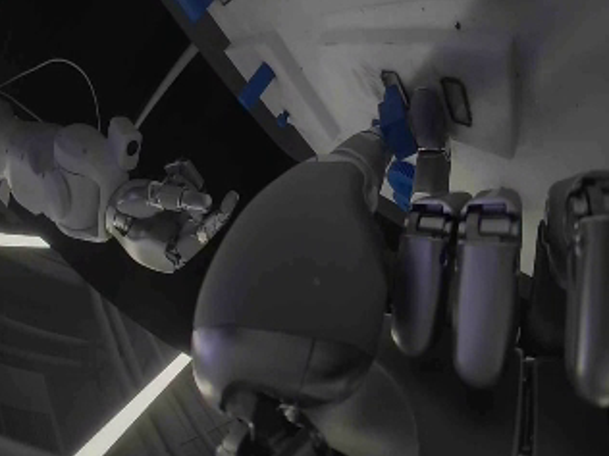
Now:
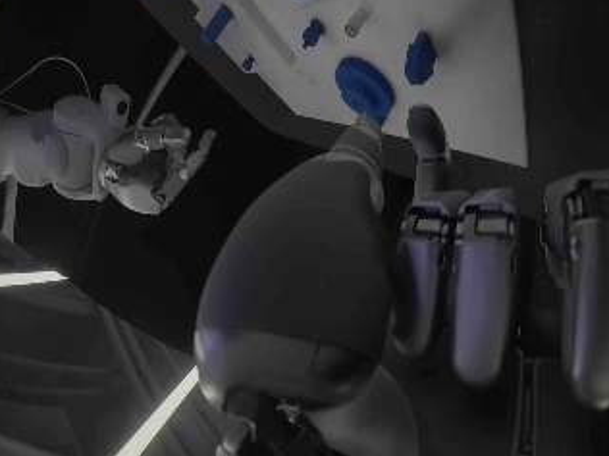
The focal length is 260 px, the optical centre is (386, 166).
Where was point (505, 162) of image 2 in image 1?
hidden
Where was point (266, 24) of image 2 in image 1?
[317, 102]
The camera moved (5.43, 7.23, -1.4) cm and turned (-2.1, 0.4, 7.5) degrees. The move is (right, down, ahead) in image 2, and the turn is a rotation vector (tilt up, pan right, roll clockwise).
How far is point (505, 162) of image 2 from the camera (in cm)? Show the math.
In image 1: hidden, so can't triangulate
Depth ≈ 23.9 cm
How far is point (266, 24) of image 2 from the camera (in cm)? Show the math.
In image 1: (317, 102)
Lens distortion: too large to triangulate
Depth ≈ 23.7 cm
